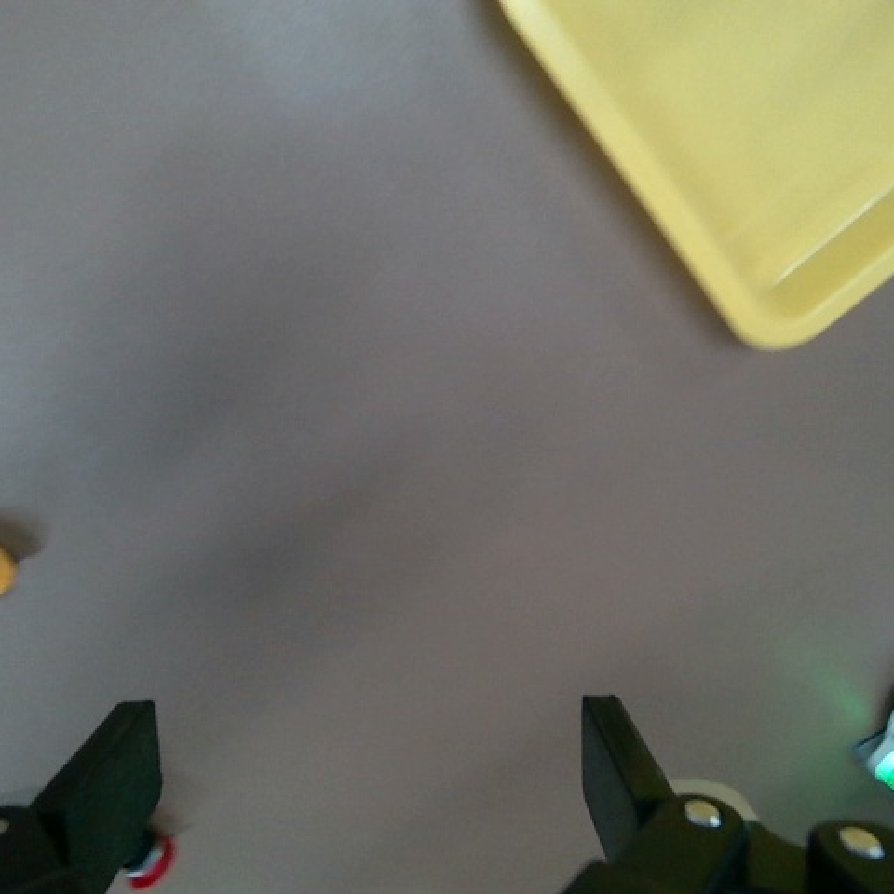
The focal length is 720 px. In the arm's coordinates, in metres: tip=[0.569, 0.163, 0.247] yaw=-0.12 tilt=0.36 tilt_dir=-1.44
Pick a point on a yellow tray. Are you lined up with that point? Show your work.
Yellow tray: at (799, 140)
Spot straight below the gripper: (346, 353)
Error right in the picture ≈ 0.236 m
Error up in the picture ≈ 0.103 m
Picture right, in the arm's axes = (cos(yaw), sin(yaw)) = (cos(-0.12), sin(-0.12)) = (0.993, -0.120)
Picture up, in the arm's axes = (-sin(yaw), cos(yaw)) = (0.120, 0.993)
Move = error right × picture right + error up × picture up = 0.236 × (0.993, -0.120) + 0.103 × (0.120, 0.993) = (0.247, 0.074) m
New position = tip + move = (0.569, 0.163) + (0.247, 0.074) = (0.816, 0.237) m
Distance to move = √(0.247² + 0.074²) = 0.258 m
Lined up (within 0.02 m)? 0.258 ≥ 0.02, so no
